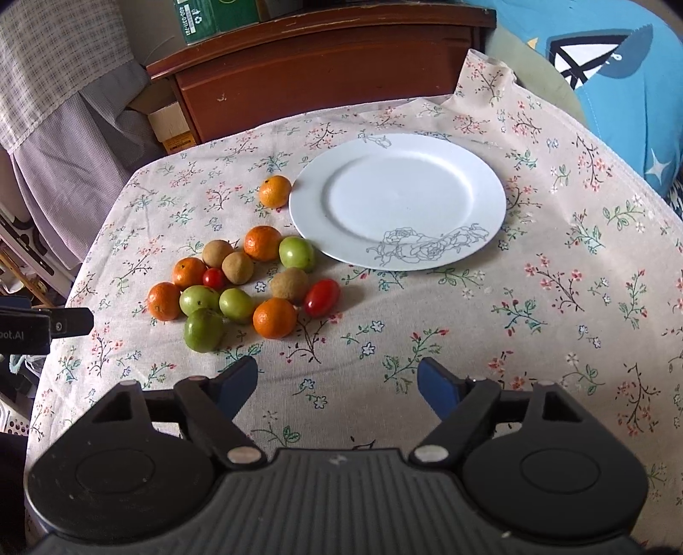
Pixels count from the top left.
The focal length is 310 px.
1. How far away does the worktop seen at (x=533, y=299) sit from the point where this was shot? Give it in inches.
8.1 in
2. How much extra distance from the camera does the plate seen at (x=482, y=188) have compared with point (x=544, y=265)? Give it in inches.
2.0 in
3. I need to know which of point (x=447, y=130) and point (x=488, y=258) is farther from the camera.
point (x=447, y=130)
4. Distance from point (x=447, y=130) to the plate seen at (x=482, y=188)? Give it in inches.
5.6 in
